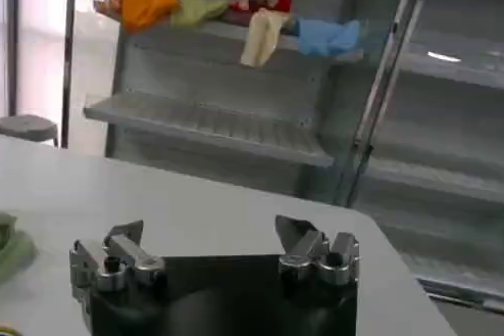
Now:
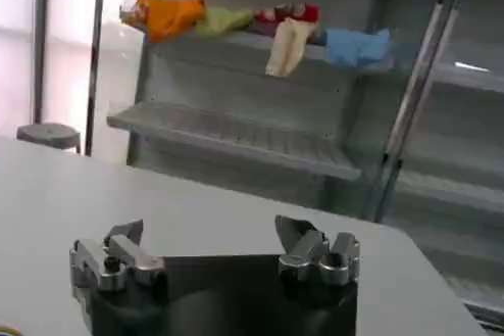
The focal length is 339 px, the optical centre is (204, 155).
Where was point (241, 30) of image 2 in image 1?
[216, 20]
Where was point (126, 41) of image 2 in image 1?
[102, 31]
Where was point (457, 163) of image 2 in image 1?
[424, 149]
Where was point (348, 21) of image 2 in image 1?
[321, 12]
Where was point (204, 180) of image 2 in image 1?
[183, 170]
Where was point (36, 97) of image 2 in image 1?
[10, 89]
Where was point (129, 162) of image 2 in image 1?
[107, 154]
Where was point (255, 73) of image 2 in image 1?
[231, 63]
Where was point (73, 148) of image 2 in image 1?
[51, 140]
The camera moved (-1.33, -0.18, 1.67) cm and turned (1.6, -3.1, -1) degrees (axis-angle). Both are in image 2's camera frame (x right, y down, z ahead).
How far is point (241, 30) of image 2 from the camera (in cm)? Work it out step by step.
Match in image 1: (216, 20)
Lens distortion: small
Corrected for the turn = (216, 20) rotated by (-1.6, 3.1, 1) degrees = (236, 31)
Shift in x = 236 − 241 = -5 px, too small to triangulate
Estimated depth ≈ 107.7 cm
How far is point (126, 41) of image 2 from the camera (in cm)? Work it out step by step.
Match in image 1: (102, 31)
Lens distortion: small
Corrected for the turn = (102, 31) rotated by (-1.6, 3.1, 1) degrees = (125, 42)
Shift in x = 125 − 126 = -1 px, too small to triangulate
Estimated depth ≈ 169.3 cm
